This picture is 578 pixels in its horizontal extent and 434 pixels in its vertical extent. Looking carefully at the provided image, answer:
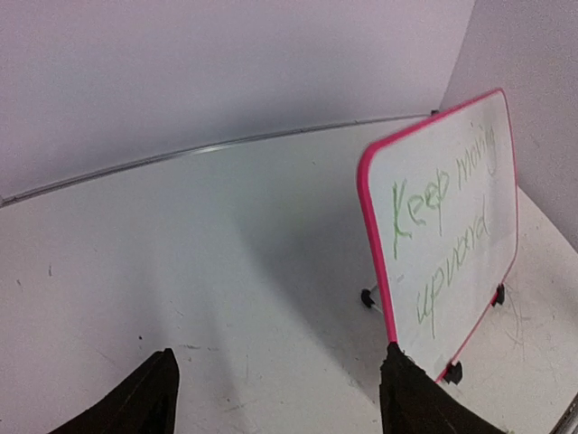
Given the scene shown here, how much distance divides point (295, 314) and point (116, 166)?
46.0 centimetres

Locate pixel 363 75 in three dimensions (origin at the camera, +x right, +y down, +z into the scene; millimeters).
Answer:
(188, -311, 643)

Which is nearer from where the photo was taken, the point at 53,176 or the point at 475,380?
the point at 475,380

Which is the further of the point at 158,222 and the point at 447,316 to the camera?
the point at 158,222

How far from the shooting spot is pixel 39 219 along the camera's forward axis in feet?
1.404

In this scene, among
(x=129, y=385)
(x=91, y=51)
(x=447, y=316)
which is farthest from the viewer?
(x=91, y=51)

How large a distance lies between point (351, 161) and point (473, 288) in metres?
0.348

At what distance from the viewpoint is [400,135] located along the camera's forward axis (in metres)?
0.195

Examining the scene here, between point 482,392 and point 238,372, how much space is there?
31.1cm

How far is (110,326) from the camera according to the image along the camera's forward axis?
326 millimetres

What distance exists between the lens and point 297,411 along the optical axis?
28.2 cm

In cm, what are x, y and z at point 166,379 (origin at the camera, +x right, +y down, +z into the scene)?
(-3.9, 5.6, 8.8)

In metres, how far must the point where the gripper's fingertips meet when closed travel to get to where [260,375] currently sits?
0.252

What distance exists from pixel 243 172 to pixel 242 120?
0.147m

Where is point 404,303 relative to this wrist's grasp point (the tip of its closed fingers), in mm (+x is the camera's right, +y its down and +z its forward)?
(94, 19, 124)

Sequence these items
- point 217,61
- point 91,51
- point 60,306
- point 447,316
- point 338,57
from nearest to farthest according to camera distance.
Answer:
point 447,316 → point 60,306 → point 91,51 → point 217,61 → point 338,57

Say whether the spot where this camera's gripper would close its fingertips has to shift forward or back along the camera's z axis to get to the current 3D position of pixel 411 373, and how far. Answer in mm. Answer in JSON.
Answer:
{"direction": "back", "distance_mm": 18}

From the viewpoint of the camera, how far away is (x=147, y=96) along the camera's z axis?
1.649ft

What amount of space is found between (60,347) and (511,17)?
3.519 ft

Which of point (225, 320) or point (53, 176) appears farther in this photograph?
point (53, 176)

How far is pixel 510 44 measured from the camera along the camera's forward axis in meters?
0.529

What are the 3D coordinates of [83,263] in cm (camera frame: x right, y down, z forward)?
(-29.0, 7.6, 38.2)

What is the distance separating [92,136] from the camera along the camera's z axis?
507 millimetres

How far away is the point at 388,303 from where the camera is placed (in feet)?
0.673

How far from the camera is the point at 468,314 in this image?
303 millimetres

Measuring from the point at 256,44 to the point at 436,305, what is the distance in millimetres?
509

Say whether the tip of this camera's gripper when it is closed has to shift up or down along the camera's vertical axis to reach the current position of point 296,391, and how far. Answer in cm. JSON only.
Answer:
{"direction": "down", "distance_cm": 14.6}
